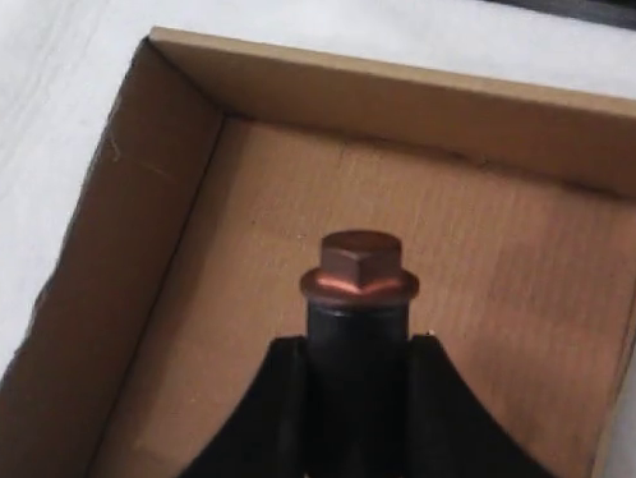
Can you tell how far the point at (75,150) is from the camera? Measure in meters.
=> 0.252 m
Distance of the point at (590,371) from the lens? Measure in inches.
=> 6.7 in
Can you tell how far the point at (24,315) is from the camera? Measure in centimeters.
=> 24.3 cm
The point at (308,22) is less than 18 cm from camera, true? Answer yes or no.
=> No
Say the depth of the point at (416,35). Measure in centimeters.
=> 21.1 cm
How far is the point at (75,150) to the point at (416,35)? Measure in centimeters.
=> 14.0 cm
